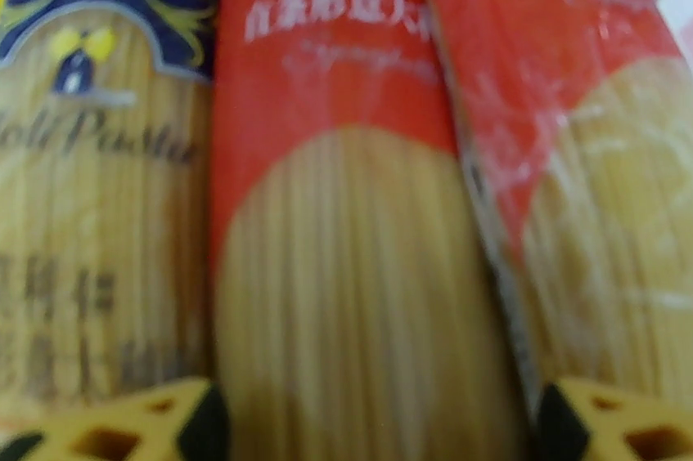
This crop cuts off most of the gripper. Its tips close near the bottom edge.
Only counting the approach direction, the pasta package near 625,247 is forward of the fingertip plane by 21mm.
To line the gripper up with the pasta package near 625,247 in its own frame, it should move 45mm to the right and 23mm up.
